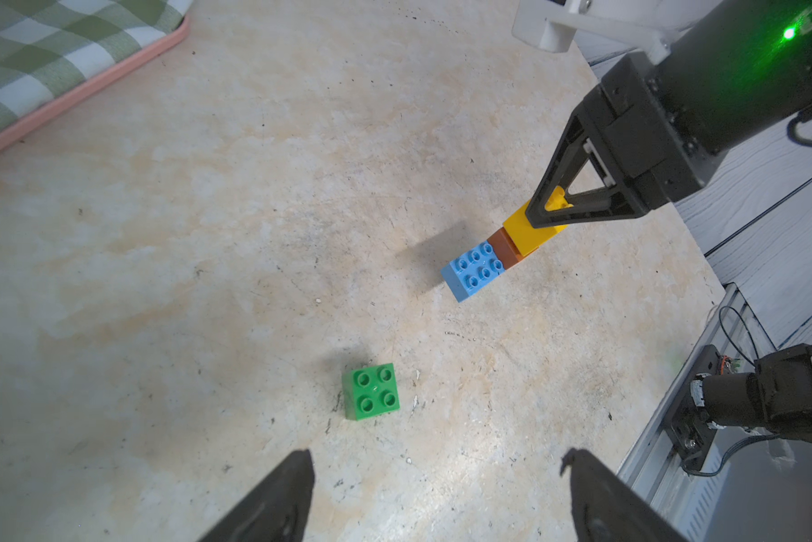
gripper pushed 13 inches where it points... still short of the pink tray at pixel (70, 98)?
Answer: no
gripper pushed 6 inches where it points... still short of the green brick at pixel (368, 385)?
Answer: no
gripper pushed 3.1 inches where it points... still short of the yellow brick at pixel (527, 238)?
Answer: yes
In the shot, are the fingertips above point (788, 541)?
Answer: yes
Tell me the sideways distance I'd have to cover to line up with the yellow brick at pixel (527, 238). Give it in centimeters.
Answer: right: 7.8 centimeters
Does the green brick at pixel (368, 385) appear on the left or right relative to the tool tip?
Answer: left
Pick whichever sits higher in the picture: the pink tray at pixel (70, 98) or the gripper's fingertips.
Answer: the pink tray at pixel (70, 98)
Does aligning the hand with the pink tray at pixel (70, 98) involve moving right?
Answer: no
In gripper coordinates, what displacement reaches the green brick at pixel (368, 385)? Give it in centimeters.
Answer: left: 4.4 centimeters, down: 6.4 centimeters, forward: 9.6 centimeters
